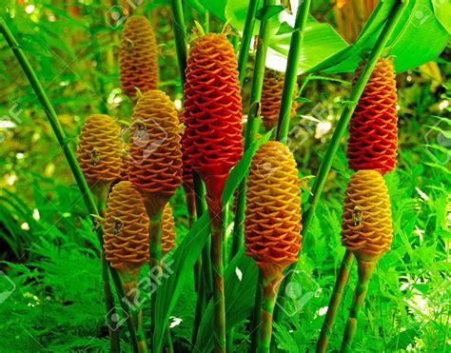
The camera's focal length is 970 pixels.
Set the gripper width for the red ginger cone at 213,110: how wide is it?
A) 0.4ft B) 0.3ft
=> B
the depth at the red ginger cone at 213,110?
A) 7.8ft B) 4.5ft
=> B
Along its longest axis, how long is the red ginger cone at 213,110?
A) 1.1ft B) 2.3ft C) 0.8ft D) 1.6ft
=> C
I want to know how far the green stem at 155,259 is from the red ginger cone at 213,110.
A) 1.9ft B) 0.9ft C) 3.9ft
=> B
